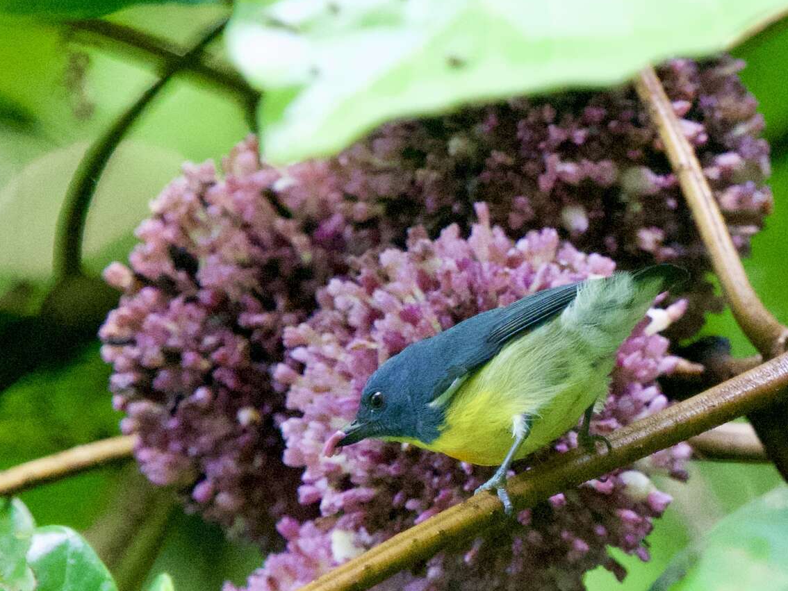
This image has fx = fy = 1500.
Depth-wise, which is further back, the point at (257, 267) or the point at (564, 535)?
The point at (257, 267)

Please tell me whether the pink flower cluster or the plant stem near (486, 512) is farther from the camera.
The pink flower cluster

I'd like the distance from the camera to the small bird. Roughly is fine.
344 millimeters

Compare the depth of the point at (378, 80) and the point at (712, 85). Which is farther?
The point at (712, 85)

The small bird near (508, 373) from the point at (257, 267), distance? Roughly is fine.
101 millimeters

